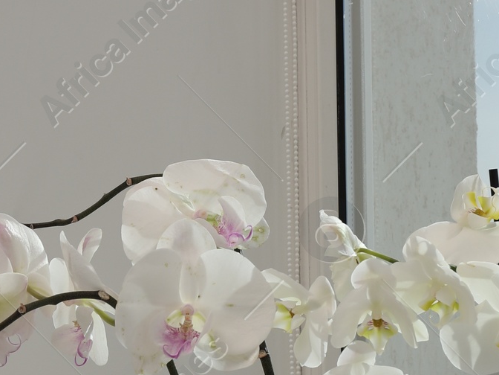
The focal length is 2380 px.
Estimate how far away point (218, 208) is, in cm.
132.5
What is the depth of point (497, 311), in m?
1.329
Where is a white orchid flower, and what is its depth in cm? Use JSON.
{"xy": [194, 304], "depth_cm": 128.5}
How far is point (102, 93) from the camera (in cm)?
162.8
